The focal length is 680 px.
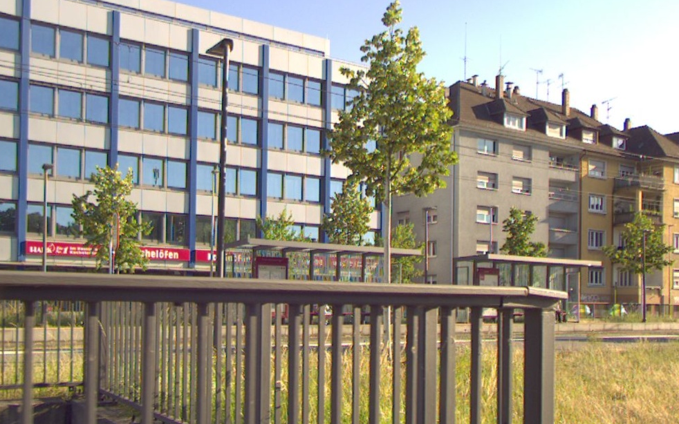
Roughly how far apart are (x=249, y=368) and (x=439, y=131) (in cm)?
689

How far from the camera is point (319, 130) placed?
10.8m

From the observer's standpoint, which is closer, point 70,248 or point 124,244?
point 124,244

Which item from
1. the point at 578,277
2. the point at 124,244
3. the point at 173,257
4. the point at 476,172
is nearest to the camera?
the point at 124,244

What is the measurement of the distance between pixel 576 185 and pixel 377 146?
59.2 meters

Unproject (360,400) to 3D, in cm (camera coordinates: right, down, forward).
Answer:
(16, 143, 529)

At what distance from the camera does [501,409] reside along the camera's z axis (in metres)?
7.37

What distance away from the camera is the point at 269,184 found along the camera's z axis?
53.0 metres

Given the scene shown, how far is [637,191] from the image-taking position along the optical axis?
70607 mm

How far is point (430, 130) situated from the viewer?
34.1 feet

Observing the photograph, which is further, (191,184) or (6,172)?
(191,184)

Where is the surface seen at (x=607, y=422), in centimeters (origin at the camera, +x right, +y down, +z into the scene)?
(281, 214, 727)

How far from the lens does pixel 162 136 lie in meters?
42.3

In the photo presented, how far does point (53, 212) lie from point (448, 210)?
30.7 m

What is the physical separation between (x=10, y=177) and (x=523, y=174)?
42.6 metres

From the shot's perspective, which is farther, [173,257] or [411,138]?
[173,257]

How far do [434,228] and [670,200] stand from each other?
2738 centimetres

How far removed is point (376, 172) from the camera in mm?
10776

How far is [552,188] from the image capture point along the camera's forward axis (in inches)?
2597

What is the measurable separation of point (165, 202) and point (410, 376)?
135 feet

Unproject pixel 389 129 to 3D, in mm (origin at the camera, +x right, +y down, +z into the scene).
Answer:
(691, -1113, 9927)

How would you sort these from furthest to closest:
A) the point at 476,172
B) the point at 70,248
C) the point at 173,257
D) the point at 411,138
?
the point at 476,172 > the point at 173,257 > the point at 70,248 > the point at 411,138

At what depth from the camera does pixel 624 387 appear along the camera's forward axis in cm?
941
